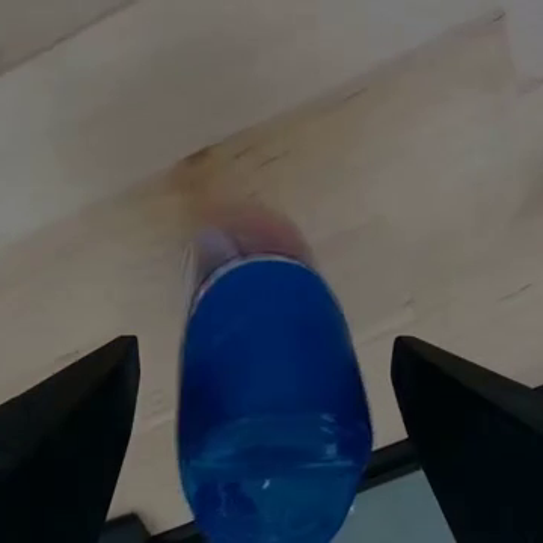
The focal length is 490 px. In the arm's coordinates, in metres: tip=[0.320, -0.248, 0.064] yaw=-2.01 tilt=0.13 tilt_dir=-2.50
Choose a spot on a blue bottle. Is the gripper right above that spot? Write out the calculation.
Blue bottle: at (275, 420)
Going straight down, the gripper lands at: (271, 361)
Error right in the image ≈ -0.003 m
Error up in the image ≈ -0.001 m
Image right, in the arm's axes = (cos(yaw), sin(yaw)) = (cos(-2.01), sin(-2.01)) = (-0.425, -0.905)
Image up, in the arm's axes = (-sin(yaw), cos(yaw)) = (0.905, -0.425)
Move = error right × image right + error up × image up = -0.003 × (-0.425, -0.905) + (-0.001) × (0.905, -0.425) = (0.000, 0.003) m
Goal = tip + move = (0.320, -0.248) + (0.000, 0.003) = (0.320, -0.245) m
Length of the move = √(0.000² + 0.003²) = 0.003 m
Lined up (within 0.02 m)? 0.003 < 0.02, so yes
